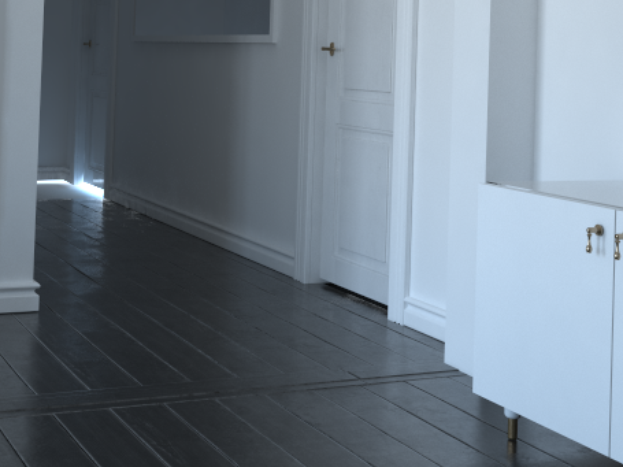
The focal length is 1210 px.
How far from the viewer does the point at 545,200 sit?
3314mm

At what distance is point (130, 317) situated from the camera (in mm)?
5044

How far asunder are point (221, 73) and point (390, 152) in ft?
6.15

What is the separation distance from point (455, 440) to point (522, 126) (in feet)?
3.84

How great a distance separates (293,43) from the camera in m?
5.98

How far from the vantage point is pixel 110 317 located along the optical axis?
5.03 meters

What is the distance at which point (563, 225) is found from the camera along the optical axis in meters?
3.25

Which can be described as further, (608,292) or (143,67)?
(143,67)

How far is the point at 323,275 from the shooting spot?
19.3ft

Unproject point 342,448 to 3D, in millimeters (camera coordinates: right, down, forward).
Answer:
(85, 586, 3517)

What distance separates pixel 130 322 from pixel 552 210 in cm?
218

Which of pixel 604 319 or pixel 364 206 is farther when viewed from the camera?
pixel 364 206

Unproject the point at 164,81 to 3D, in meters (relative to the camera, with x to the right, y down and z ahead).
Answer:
(-0.94, -0.97, 7.71)

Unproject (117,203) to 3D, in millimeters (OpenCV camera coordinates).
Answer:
(-1379, -215, 8607)

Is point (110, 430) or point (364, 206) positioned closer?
point (110, 430)

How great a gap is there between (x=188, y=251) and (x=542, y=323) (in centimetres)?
358

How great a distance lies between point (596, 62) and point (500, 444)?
1254mm

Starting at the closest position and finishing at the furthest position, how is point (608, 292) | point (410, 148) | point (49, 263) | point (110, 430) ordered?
point (608, 292), point (110, 430), point (410, 148), point (49, 263)

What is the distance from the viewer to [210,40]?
6.92m

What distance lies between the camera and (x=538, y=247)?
3.35m

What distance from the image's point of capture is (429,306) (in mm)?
4911

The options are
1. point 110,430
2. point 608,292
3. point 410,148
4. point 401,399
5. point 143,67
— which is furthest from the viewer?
point 143,67

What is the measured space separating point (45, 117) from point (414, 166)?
18.0 feet
